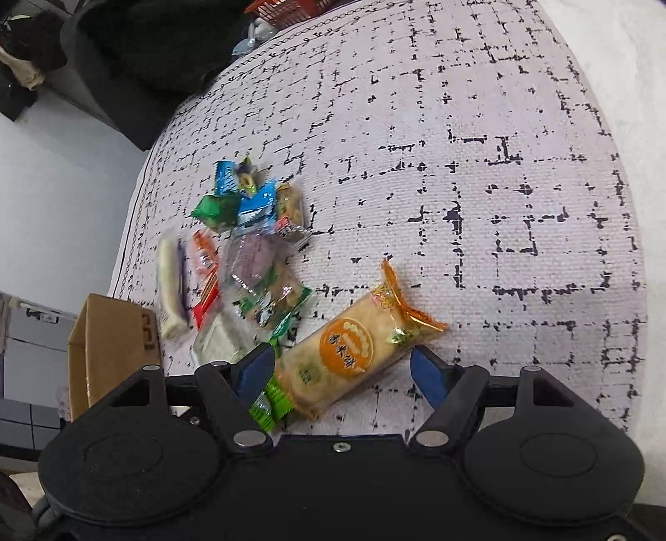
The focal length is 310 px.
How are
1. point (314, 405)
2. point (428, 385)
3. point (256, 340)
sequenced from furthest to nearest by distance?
point (256, 340), point (314, 405), point (428, 385)

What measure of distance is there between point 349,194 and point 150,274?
1.064 ft

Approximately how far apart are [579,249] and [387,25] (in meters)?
0.289

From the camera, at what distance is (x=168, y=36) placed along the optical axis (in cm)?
36.9

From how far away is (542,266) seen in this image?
14.2 centimetres

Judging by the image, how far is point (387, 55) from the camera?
0.236m

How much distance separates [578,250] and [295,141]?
249 mm

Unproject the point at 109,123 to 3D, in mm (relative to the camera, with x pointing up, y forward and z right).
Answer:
(757, 1098, -1168)

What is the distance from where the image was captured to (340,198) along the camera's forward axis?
221mm

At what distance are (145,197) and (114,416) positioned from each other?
1.736ft

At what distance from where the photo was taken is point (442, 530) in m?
0.033

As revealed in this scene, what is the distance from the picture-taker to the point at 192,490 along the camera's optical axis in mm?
38

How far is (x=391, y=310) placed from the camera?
153 millimetres

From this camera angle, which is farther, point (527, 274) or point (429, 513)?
point (527, 274)

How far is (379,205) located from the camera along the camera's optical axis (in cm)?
20.0

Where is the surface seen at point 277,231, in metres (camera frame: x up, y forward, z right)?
(0.030, 0.214, -0.045)

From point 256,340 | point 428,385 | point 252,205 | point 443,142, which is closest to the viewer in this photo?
point 428,385

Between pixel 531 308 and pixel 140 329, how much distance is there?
1.263 ft

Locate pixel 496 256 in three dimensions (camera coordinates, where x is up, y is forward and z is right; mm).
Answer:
(10, 156, 85)

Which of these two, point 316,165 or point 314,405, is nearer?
point 314,405

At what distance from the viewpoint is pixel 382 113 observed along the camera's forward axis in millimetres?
222

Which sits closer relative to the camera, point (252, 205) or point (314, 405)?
point (314, 405)

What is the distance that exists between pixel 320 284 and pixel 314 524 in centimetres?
17.6
